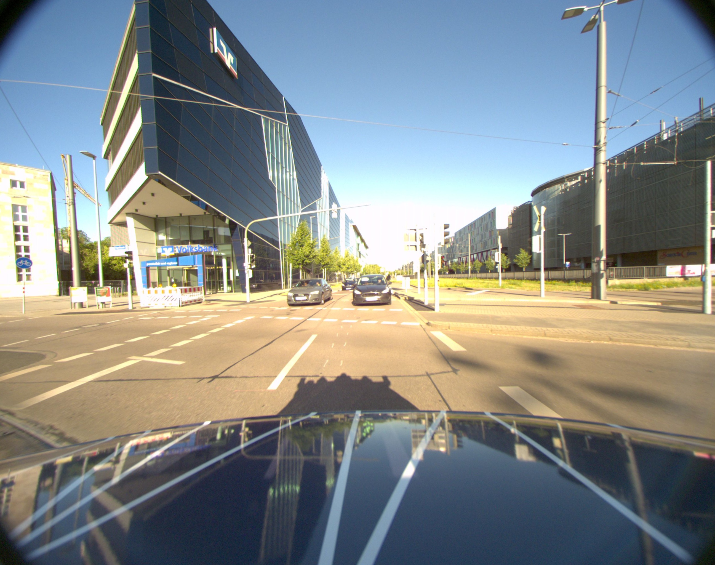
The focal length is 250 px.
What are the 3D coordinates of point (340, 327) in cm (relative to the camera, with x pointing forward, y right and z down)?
(775, -56, 130)

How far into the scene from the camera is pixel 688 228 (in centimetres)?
3740

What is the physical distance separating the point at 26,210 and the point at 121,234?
16.9 metres

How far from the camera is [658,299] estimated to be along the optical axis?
915 centimetres

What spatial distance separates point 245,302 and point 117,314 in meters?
6.06

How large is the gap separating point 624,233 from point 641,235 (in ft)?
16.3

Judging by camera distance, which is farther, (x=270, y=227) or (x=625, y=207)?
(x=625, y=207)

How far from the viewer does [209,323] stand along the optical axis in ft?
29.7

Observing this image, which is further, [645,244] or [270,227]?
[645,244]

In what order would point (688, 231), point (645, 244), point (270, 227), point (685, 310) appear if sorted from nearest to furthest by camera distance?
point (685, 310)
point (270, 227)
point (688, 231)
point (645, 244)

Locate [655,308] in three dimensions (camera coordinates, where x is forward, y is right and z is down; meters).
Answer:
(7.33, 8.64, 0.66)

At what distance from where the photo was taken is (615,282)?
1761 centimetres

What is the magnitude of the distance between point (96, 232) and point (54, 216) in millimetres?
29070

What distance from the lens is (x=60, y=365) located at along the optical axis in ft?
16.5

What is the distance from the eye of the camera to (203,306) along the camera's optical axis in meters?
14.3

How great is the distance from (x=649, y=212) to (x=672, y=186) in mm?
4558

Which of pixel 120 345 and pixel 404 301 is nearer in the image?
pixel 120 345

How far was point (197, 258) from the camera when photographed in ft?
77.6

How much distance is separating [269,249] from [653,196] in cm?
6137

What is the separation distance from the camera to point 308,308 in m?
12.3

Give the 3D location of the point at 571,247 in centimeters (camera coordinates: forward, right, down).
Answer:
(6030, 5104, -919)

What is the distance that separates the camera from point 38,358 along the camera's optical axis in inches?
224

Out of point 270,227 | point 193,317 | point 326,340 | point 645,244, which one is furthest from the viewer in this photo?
point 645,244
